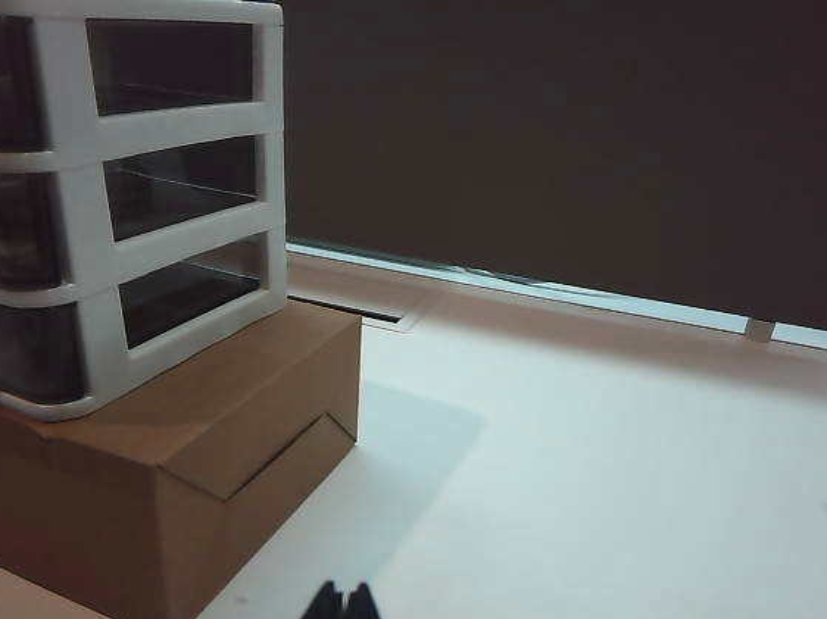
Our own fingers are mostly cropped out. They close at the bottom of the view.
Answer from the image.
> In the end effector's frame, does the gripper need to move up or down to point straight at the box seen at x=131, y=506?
down
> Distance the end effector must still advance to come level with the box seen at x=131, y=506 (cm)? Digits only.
12.8
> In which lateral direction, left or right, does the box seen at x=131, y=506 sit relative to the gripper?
left
